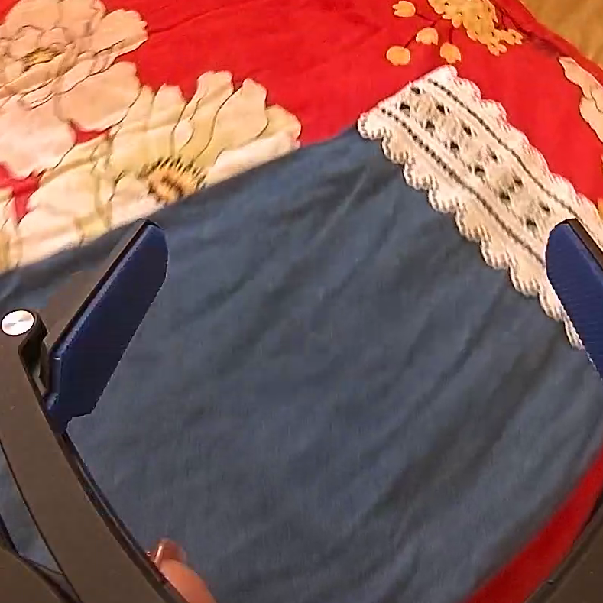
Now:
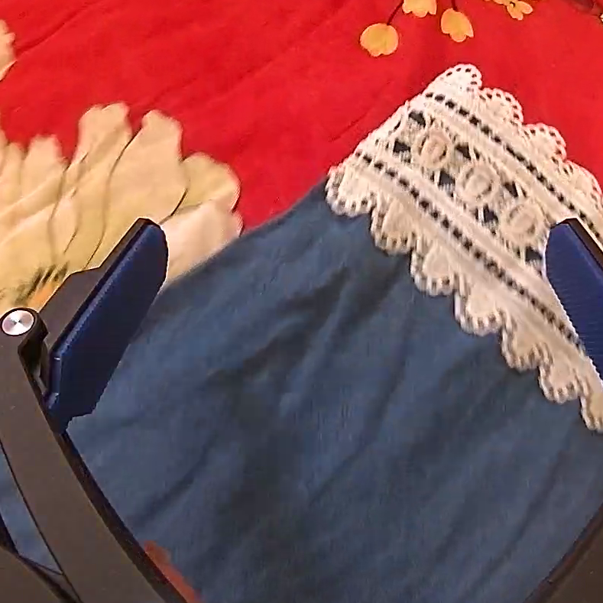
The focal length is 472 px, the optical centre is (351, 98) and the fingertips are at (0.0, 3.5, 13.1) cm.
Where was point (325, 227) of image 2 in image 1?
[355, 144]
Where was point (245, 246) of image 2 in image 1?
[302, 152]
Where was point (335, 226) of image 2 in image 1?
[360, 144]
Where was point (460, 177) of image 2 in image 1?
[438, 123]
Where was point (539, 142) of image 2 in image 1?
[489, 110]
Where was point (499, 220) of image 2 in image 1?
[459, 148]
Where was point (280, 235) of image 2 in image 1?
[325, 148]
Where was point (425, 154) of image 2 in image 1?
[418, 111]
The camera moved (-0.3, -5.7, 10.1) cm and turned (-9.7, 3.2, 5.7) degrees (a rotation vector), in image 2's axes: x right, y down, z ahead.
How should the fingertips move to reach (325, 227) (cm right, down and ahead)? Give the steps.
Match in image 1: (355, 144)
Lens distortion: small
Corrected for the turn = (355, 144) rotated by (9.7, -3.2, -5.7) degrees = (329, 65)
Shift in y = 65 - 227 = -162 px
Pixels from centre = 65 - 98 = -33 px
Depth = (focal length · move down - pixels from centre · move ahead) / shift = (472 · (-5.7) - (-33) · 10.1) / (-162) = (-2690.4 - (-333.3)) / (-162) = -2357.1 / (-162) = 14.5 cm
Right of the camera = (x - centre x) · depth / focal length = (325 - 351) · 14.5 / 472 = -0.8 cm
Down from the camera = (y - centre y) · depth / focal length = (227 - 98) · 14.5 / 472 = 4.0 cm
Offset = (right, down, depth) - fingertips = (-0.8, 4.0, 14.5) - (0.0, 3.5, 13.1) = (-0.8, 0.5, 1.4) cm
Between the fingers? maybe
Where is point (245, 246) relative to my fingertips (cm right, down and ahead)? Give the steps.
Match in image 1: (302, 152)
Lens distortion: small
Corrected for the turn = (302, 152) rotated by (9.7, -3.2, -5.7) degrees = (277, 78)
Shift in y = 78 - 246 = -168 px
Pixels from centre = 78 - 98 = -20 px
Depth = (focal length · move down - pixels from centre · move ahead) / shift = (472 · (-5.7) - (-20) · 10.1) / (-168) = (-2690.4 - (-202)) / (-168) = -2488.4 / (-168) = 14.8 cm
Right of the camera ≈ -3.5 cm
Down from the camera ≈ 4.9 cm
Offset = (right, down, depth) - fingertips = (-3.5, 4.9, 14.8) - (0.0, 3.5, 13.1) = (-3.5, 1.4, 1.7) cm
Between the fingers? no
